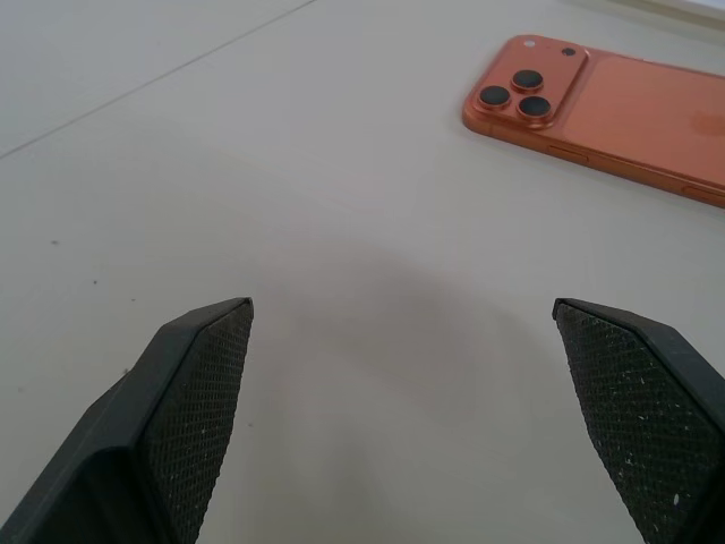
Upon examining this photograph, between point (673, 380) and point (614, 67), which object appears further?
point (614, 67)

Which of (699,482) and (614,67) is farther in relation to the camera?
(614,67)

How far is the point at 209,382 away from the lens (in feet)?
0.247

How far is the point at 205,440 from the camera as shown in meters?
0.073

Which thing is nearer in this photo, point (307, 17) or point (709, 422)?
point (709, 422)

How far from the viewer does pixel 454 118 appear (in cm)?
22.7

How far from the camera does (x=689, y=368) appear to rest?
6.4 centimetres

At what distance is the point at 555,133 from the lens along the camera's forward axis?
19.6 centimetres

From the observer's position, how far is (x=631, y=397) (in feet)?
0.240

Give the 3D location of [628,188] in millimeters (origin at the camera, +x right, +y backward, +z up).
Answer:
(115, -190, 37)

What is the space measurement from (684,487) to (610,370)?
23 mm

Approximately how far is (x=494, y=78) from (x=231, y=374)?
0.196 m

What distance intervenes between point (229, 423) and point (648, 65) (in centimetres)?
24.5

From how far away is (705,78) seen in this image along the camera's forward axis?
0.204 metres

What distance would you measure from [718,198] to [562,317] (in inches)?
4.86

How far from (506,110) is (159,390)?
19.3 centimetres

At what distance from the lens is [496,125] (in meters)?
0.204

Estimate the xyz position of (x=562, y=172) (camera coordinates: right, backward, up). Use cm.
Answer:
(9.0, -20.0, 4.6)

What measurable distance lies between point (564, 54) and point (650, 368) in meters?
0.205

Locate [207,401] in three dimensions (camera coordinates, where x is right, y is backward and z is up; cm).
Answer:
(-2.6, -7.4, -2.1)

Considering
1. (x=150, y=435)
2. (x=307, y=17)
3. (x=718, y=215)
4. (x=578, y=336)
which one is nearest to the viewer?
(x=150, y=435)

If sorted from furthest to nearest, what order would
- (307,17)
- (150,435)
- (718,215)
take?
(307,17) > (718,215) > (150,435)

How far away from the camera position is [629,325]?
7.6 centimetres
